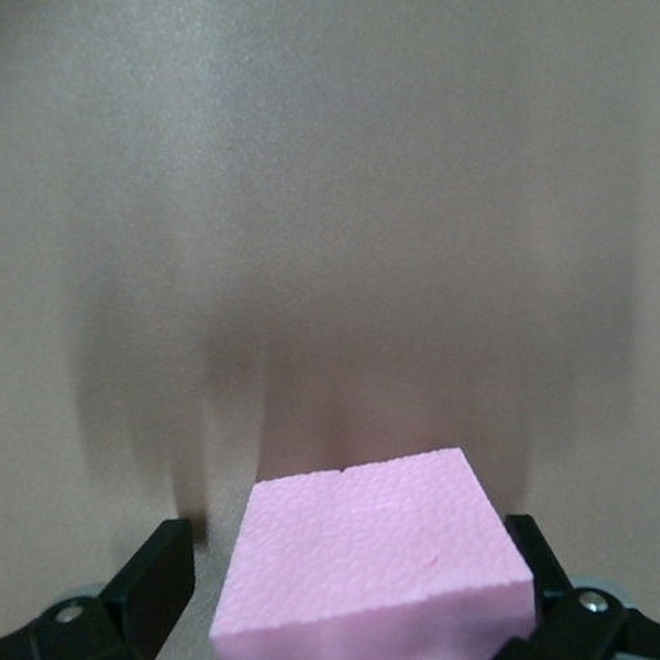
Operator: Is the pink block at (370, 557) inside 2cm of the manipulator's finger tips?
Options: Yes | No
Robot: No
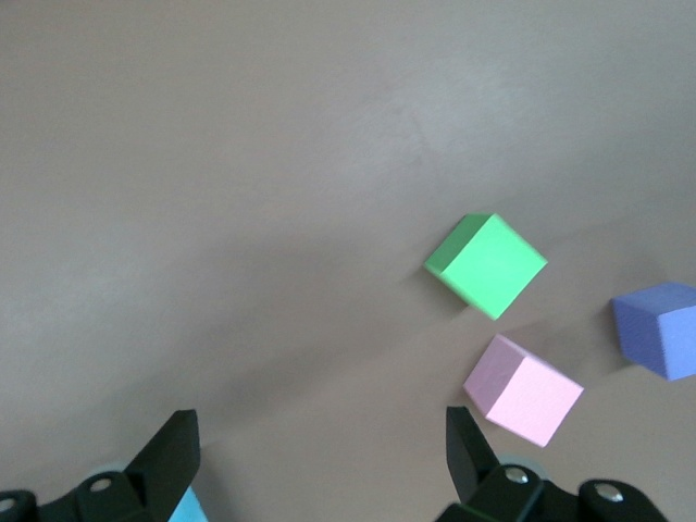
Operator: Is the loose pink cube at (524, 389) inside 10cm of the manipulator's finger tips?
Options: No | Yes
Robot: No
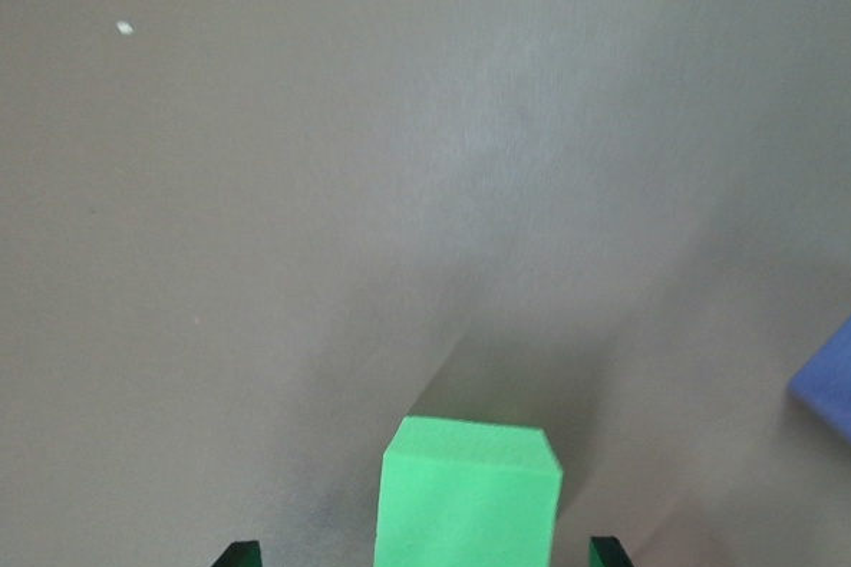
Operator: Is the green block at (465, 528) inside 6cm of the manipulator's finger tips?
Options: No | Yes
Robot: Yes
